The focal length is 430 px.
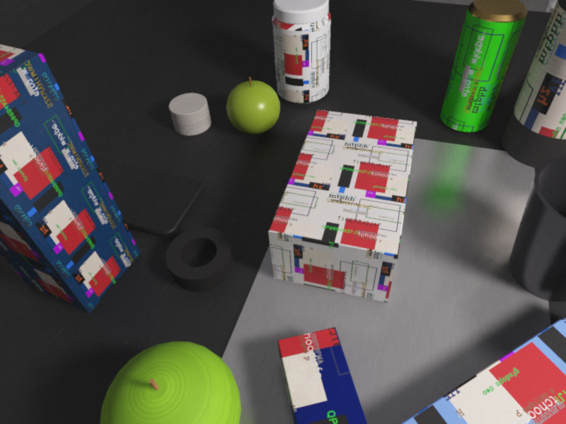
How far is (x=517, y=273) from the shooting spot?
353mm

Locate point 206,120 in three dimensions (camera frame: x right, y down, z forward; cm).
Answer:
(-9.1, -11.0, 51.9)

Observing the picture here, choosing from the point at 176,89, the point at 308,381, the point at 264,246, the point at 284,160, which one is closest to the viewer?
the point at 308,381

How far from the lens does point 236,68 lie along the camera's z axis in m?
0.622

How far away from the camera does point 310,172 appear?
367 millimetres

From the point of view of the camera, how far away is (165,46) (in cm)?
67.9

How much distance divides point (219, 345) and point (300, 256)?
94 mm

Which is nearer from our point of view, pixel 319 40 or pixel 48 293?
pixel 48 293

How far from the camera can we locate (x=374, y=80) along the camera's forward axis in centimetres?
58.0

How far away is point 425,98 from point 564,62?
0.184m

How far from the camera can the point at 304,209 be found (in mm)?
339

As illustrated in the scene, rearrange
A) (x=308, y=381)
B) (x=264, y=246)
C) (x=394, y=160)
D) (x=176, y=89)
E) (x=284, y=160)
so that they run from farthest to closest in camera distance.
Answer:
(x=176, y=89) → (x=284, y=160) → (x=264, y=246) → (x=394, y=160) → (x=308, y=381)

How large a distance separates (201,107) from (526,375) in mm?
407

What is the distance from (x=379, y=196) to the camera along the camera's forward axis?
1.131 ft

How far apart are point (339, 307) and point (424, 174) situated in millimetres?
184

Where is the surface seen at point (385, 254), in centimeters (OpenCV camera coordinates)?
(7.3, 3.0, 30.8)

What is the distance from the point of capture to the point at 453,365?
315 millimetres

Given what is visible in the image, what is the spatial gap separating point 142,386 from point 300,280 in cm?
16.0

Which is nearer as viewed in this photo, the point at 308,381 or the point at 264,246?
the point at 308,381

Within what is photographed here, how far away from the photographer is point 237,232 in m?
0.413

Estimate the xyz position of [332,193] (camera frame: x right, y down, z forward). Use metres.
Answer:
(0.040, -0.015, 0.349)

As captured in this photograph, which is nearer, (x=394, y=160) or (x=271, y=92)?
(x=394, y=160)

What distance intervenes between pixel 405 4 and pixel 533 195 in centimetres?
55.0
